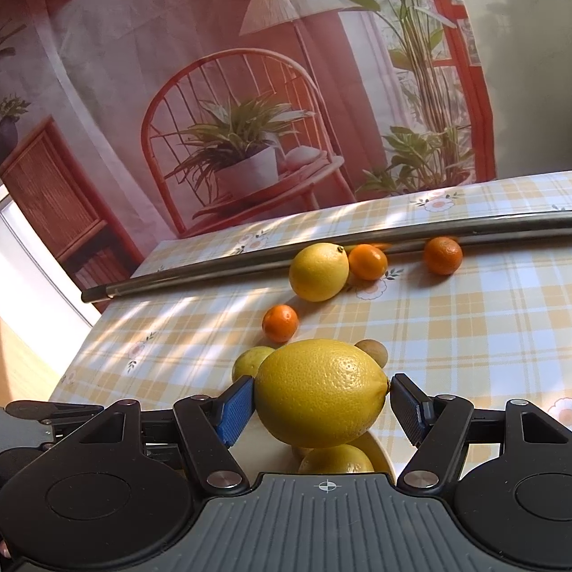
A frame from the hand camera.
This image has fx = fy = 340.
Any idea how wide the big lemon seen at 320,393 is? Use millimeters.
around 51 mm
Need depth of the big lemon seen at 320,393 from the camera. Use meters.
around 0.117 m
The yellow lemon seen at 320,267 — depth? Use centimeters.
around 30.4 cm
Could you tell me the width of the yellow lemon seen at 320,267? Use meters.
around 0.057 m
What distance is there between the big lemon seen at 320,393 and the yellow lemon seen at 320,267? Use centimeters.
around 19.8 cm
